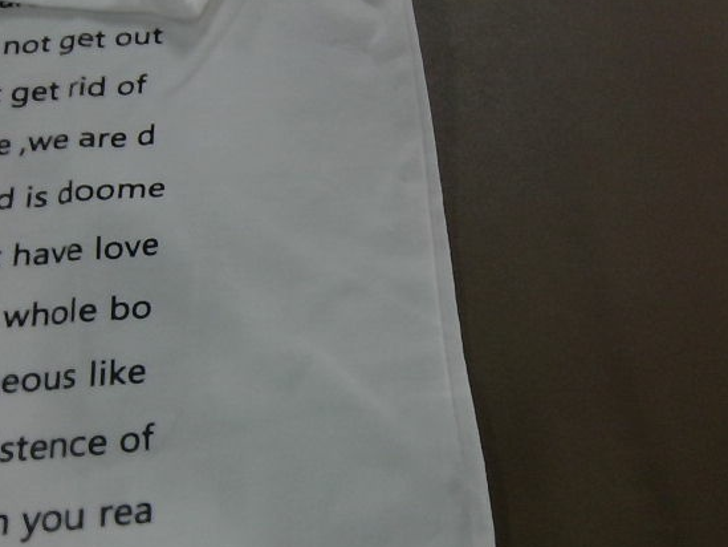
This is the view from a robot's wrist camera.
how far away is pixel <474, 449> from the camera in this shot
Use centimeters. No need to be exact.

20

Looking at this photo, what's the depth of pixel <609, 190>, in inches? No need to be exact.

9

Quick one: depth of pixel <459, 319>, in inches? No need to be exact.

8

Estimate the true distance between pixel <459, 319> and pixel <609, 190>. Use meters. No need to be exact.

0.08

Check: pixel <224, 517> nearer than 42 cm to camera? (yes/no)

yes

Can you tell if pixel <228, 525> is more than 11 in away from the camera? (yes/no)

no

